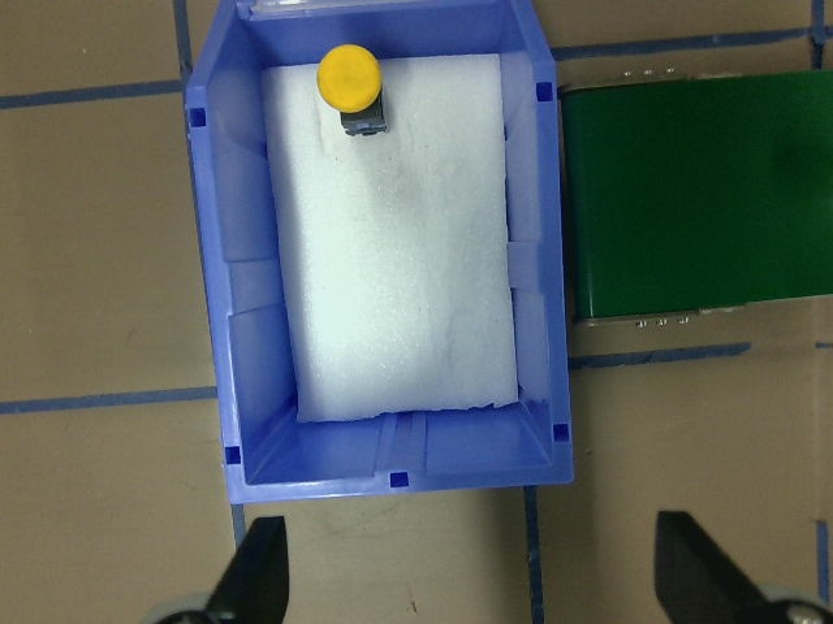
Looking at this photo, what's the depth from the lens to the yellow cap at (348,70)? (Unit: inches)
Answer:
It's about 13.8 inches away.
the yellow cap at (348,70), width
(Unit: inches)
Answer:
It measures about 1.4 inches.
